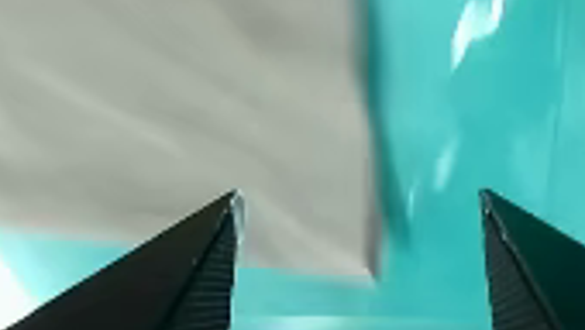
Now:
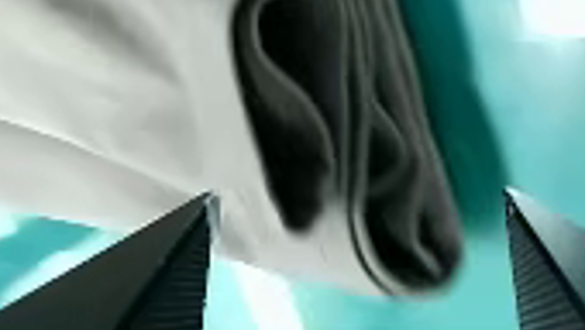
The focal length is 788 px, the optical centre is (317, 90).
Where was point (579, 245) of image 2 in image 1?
on the gripper
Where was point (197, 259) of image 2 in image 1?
on the gripper
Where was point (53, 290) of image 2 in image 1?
on the gripper
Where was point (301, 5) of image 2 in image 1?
out of view
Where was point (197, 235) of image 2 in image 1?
on the gripper
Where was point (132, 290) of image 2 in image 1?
on the gripper
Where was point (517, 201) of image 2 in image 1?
on the gripper
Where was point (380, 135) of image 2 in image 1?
out of view
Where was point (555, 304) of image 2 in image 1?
on the gripper
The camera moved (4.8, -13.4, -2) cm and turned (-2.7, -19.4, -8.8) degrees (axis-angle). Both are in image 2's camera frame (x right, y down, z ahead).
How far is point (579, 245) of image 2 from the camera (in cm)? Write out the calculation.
Same point in image 1: it moves with the camera, so can't triangulate
Depth ≈ 13.3 cm
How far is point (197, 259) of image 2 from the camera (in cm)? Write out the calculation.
Same point in image 1: it moves with the camera, so can't triangulate
Depth ≈ 15.3 cm
